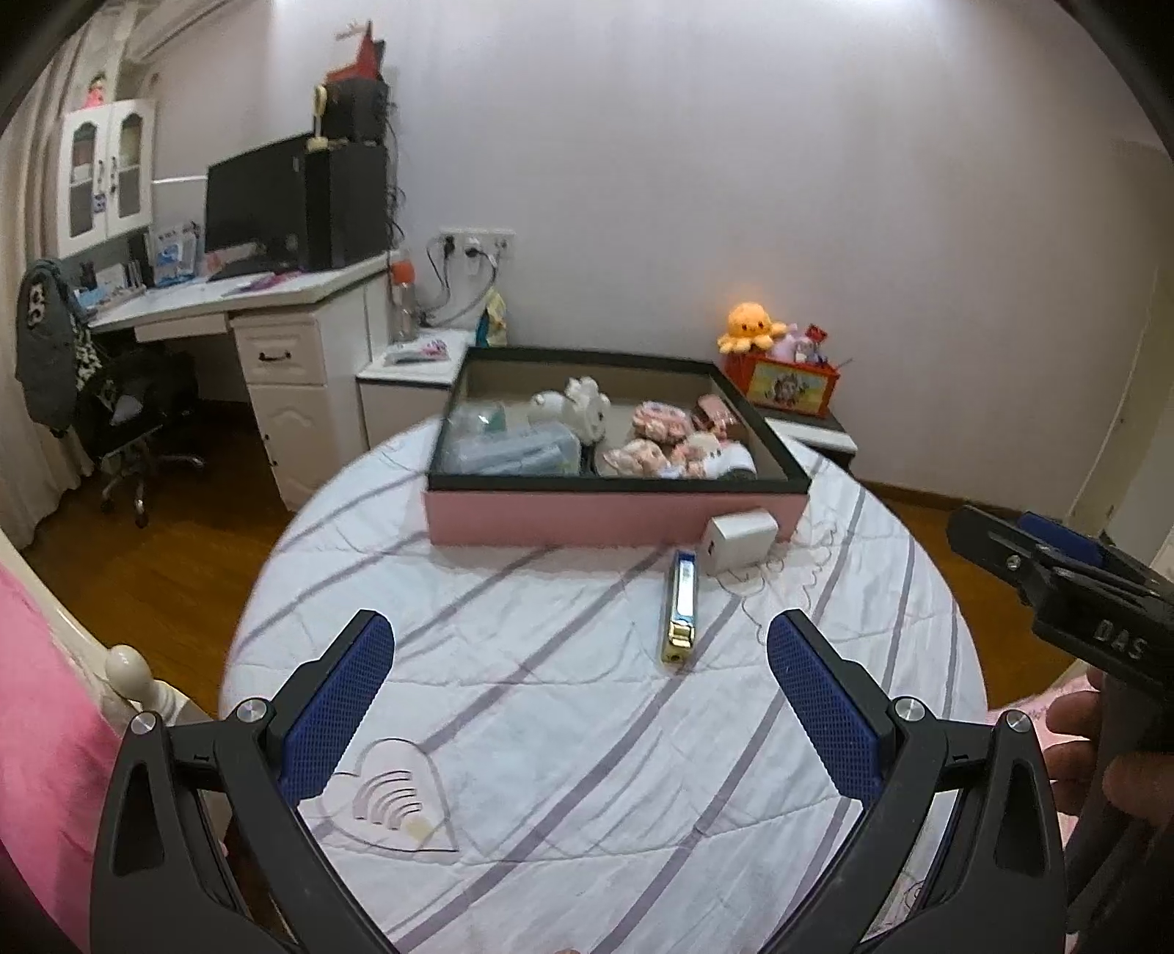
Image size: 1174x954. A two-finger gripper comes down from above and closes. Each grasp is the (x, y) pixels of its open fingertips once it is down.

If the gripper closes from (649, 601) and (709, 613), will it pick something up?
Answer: Yes

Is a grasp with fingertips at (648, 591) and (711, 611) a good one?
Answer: Yes

